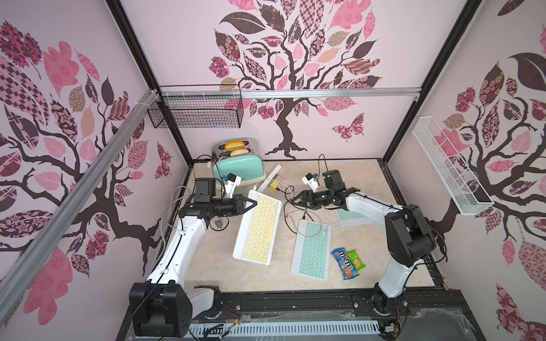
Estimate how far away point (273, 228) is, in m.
0.797
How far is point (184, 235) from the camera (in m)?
0.499
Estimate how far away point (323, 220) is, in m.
0.976
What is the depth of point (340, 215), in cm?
99.6
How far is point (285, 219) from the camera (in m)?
0.985
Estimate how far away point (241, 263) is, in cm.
85.3
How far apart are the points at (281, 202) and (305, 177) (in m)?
0.152
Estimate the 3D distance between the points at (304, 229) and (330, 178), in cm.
30.5
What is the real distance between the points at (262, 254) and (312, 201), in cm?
27.0
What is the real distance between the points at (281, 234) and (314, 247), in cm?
15.3
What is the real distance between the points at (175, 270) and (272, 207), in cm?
42.8
